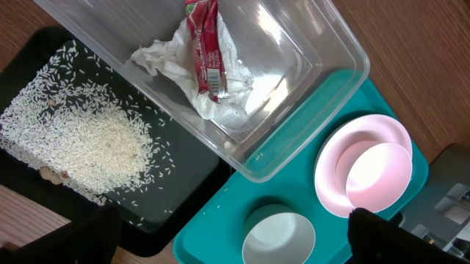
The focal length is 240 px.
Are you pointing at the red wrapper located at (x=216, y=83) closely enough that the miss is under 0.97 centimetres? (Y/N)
N

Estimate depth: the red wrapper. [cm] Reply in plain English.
I'd estimate 28.2 centimetres.

